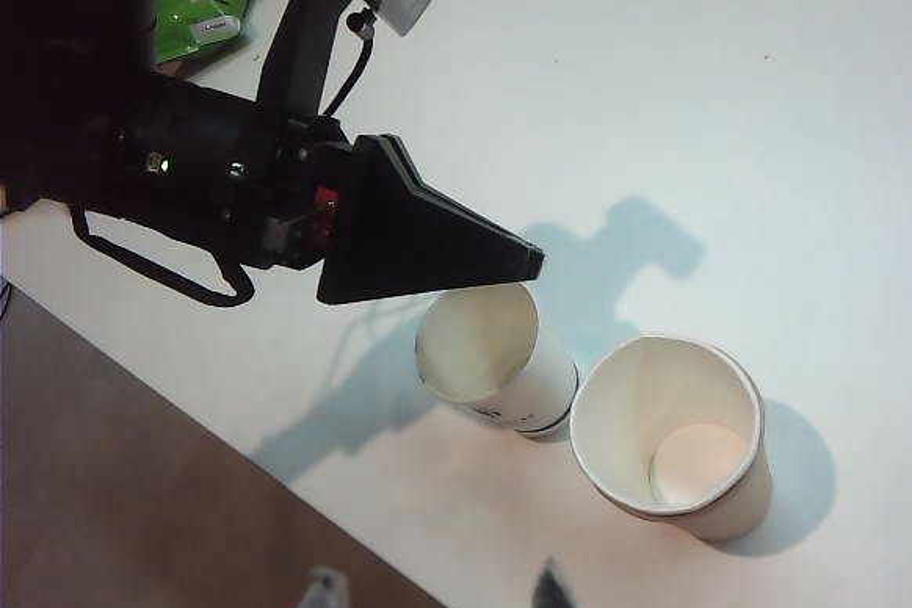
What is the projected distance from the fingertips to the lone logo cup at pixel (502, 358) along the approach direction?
28cm
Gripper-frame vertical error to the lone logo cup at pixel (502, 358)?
down by 17cm
